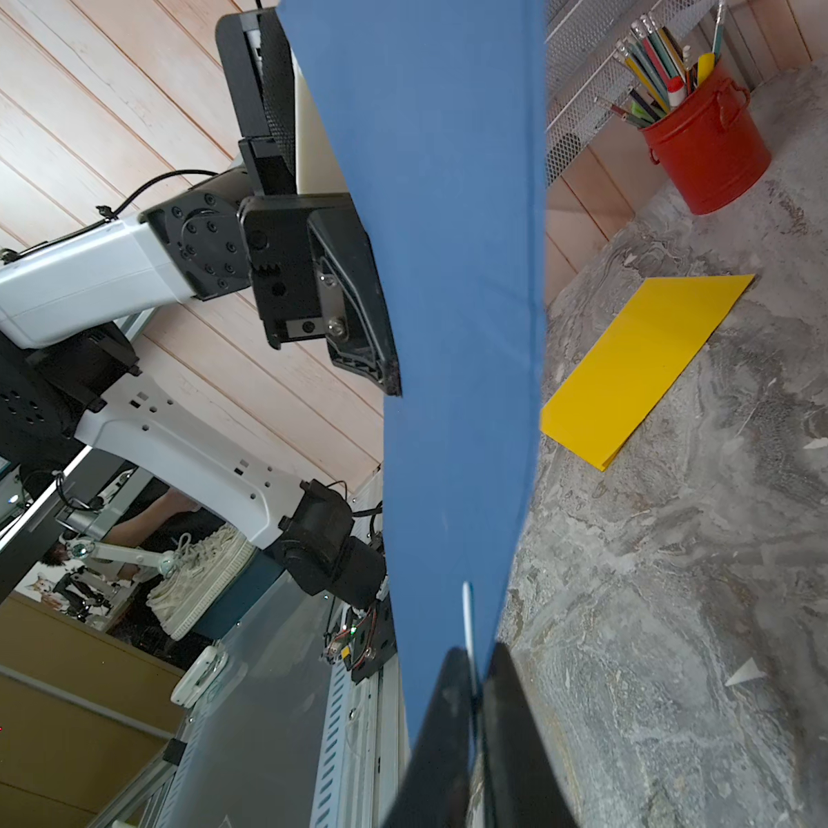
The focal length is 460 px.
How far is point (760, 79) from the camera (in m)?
0.63
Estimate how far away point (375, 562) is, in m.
0.52
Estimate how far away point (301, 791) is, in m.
0.45
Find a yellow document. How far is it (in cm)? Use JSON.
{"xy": [675, 312], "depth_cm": 46.1}
